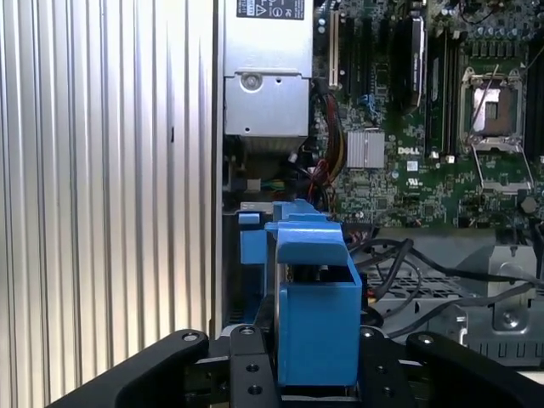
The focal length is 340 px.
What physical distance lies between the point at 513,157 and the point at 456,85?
0.381ft

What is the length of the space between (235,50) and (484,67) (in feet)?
1.08

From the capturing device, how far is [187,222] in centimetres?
41.0

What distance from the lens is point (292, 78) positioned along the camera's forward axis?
25.0cm

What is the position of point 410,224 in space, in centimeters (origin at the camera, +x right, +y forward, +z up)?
(16.9, 40.6, -2.0)

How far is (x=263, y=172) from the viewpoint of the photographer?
395mm

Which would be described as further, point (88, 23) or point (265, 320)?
point (88, 23)

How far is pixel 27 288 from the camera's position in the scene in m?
0.40

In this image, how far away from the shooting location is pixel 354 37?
392 millimetres

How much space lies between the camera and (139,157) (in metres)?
0.40

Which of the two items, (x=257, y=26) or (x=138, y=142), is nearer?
(x=257, y=26)

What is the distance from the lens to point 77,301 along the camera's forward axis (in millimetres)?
404

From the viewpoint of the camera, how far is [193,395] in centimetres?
10.0

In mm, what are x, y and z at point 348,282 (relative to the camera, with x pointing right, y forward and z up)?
(23, 99, -22)

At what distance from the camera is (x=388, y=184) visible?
1.328 feet

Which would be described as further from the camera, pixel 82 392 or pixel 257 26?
pixel 257 26

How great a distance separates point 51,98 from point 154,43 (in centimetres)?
13.8

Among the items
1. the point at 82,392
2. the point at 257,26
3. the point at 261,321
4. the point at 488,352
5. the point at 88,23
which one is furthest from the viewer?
the point at 88,23

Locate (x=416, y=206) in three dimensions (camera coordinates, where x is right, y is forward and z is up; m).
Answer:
(0.176, 0.408, 0.003)

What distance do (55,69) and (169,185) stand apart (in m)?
0.19

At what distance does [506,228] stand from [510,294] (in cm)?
15.2

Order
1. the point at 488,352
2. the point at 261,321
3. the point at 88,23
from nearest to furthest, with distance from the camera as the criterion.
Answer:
the point at 261,321 < the point at 488,352 < the point at 88,23
